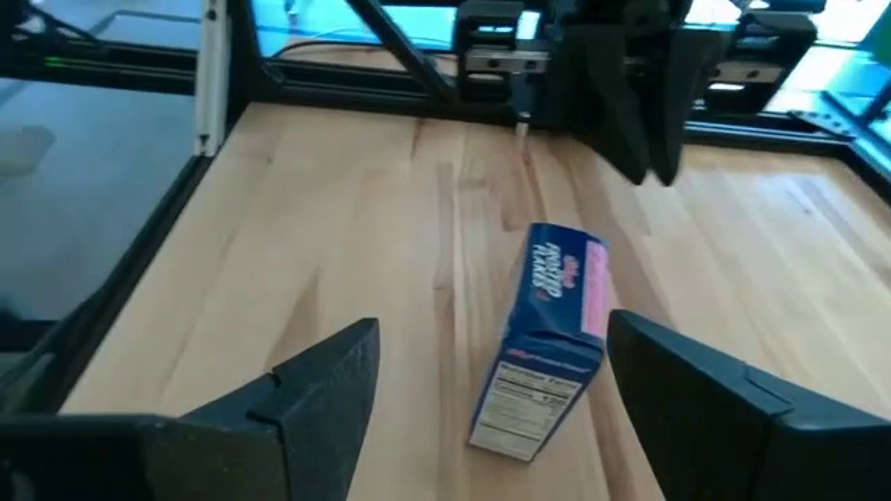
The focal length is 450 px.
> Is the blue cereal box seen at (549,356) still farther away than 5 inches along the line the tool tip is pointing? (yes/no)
no
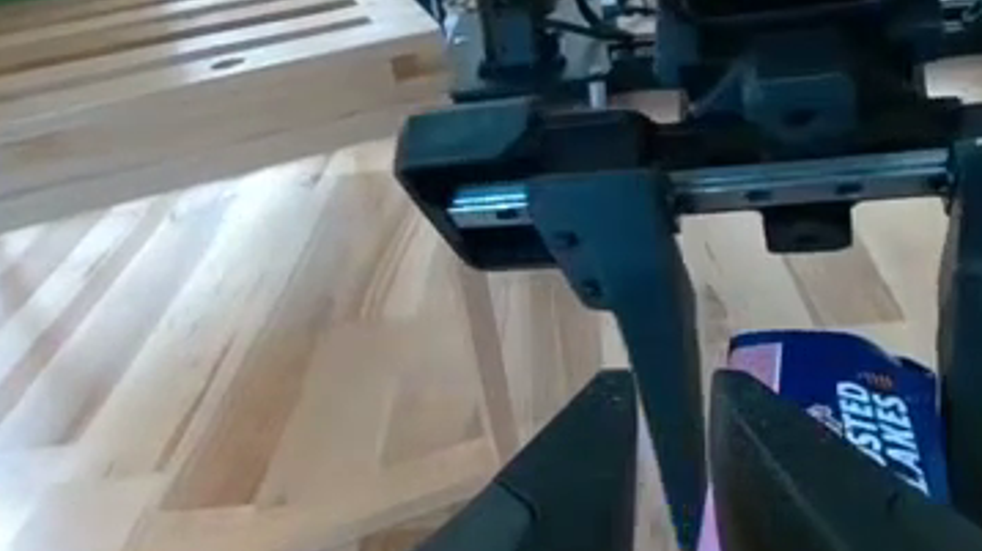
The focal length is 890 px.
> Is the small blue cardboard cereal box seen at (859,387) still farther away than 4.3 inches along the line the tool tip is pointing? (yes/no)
no
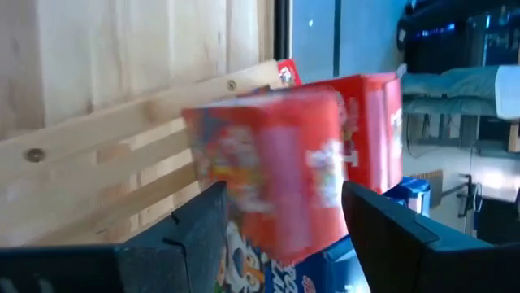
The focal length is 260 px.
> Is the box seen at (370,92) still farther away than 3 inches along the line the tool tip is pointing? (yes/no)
no
